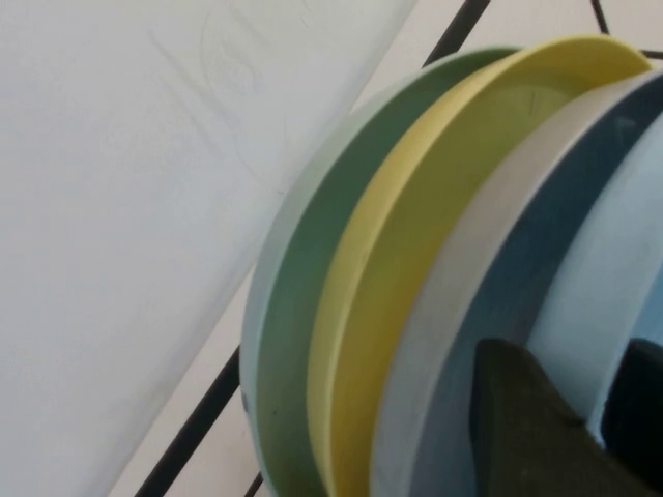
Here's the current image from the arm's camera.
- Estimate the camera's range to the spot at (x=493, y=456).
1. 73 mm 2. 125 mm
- 1
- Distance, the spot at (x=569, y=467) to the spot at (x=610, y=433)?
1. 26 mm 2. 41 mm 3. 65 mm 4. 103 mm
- 2
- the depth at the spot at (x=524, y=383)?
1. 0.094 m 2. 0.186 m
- 1
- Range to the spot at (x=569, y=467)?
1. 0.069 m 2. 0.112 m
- 1
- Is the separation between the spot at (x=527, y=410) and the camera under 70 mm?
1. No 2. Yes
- 1
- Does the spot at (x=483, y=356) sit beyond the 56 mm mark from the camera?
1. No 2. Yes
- 2
